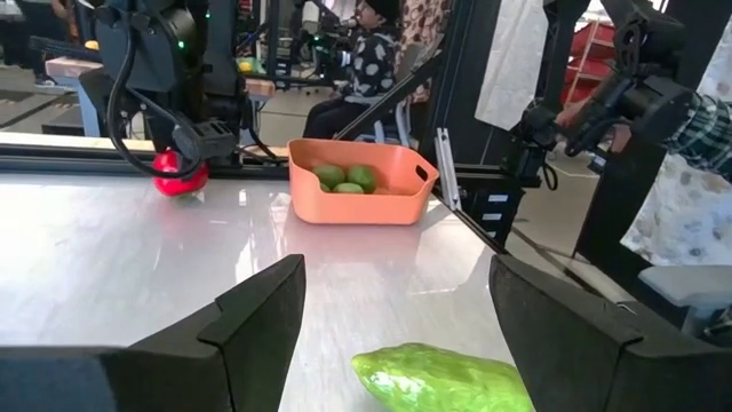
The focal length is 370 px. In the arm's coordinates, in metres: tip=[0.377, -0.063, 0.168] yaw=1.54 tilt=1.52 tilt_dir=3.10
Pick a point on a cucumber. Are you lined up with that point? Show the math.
Cucumber: pixel (440, 378)
Spot straight below the gripper: below the picture
Error right in the picture ~ 0.055 m
Error up in the picture ~ 0.085 m
Picture right, in the arm's axes = (cos(yaw), sin(yaw)) = (cos(1.54), sin(1.54)) = (0.031, 1.000)
Picture up, in the arm's axes = (-sin(yaw), cos(yaw)) = (-1.000, 0.031)
Move = error right * picture right + error up * picture up = 0.055 * (0.031, 1.000) + 0.085 * (-1.000, 0.031) = (-0.083, 0.058) m
New position = tip + move = (0.377, -0.063) + (-0.083, 0.058) = (0.294, -0.005) m
Length of the move = sqrt((-0.083)**2 + 0.058**2) = 0.101 m
Lined up (within 0.02 m)? 0.101 >= 0.02, so no
